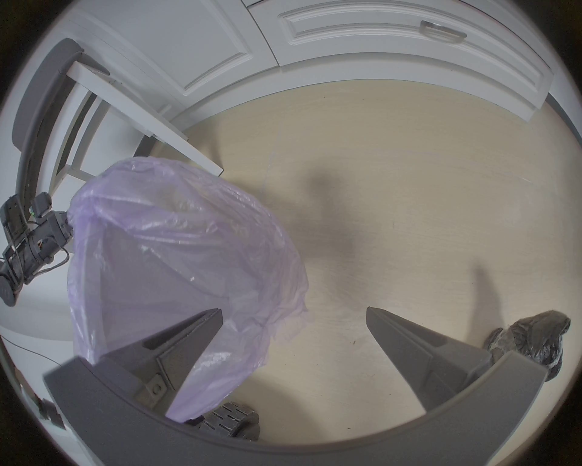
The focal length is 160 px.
the depth at the spot at (385, 330) in cm?
6.9 centimeters
Looking at this photo, what's the depth of the spot at (397, 326) in cm?
6.1 centimeters
What's the distance from my viewpoint to the spot at (349, 166) in cm?
25.7 centimeters
Let me know the depth of the spot at (301, 151). Give it in cm.
30.1 centimeters
how far between the spot at (397, 326) and the spot at (349, 166)
Give it in cm.
26.1 centimeters
distance from camera to the spot at (207, 113) in cm?
48.3 centimeters
